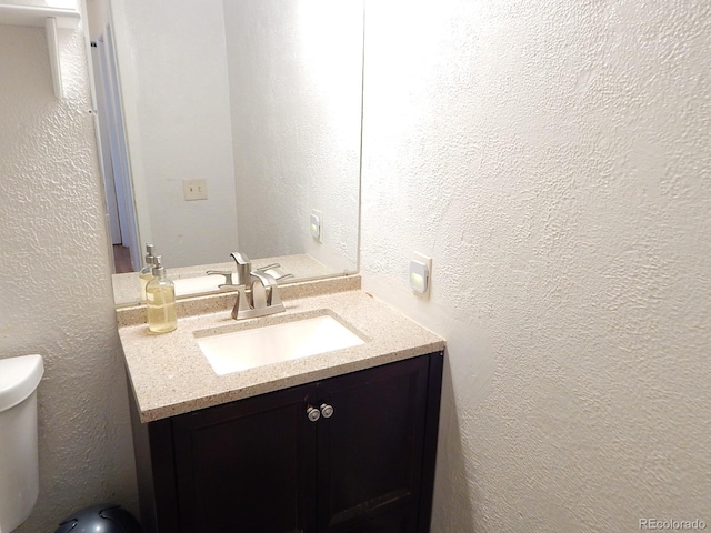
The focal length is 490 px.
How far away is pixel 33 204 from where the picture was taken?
116 cm

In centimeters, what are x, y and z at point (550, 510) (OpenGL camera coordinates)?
(40, -51, -101)

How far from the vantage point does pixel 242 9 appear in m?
1.40

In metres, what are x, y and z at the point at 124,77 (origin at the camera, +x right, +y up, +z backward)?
(-0.59, 0.48, -1.24)

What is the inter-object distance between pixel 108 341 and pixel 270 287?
18.0 inches

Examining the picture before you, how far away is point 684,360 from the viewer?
73cm

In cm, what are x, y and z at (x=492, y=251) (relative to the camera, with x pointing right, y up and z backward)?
(30, 3, -106)

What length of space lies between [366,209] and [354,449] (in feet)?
2.35

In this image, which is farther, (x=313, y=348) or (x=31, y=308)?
(x=313, y=348)

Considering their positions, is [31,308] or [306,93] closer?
[31,308]

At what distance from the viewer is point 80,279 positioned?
1248mm

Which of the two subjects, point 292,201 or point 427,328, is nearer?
point 427,328

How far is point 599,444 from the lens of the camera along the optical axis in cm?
89

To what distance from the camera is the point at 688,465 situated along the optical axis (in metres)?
0.75

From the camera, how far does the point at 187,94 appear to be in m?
1.34

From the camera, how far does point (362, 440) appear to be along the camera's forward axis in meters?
1.25

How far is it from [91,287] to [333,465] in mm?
775

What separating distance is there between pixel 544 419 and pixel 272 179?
104 cm

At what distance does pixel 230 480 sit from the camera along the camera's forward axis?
43.3 inches

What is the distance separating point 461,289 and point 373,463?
524mm

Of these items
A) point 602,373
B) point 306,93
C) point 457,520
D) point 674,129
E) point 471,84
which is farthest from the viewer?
point 306,93

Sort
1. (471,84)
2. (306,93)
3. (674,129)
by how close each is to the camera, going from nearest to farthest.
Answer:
1. (674,129)
2. (471,84)
3. (306,93)

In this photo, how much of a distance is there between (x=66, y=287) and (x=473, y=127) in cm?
107
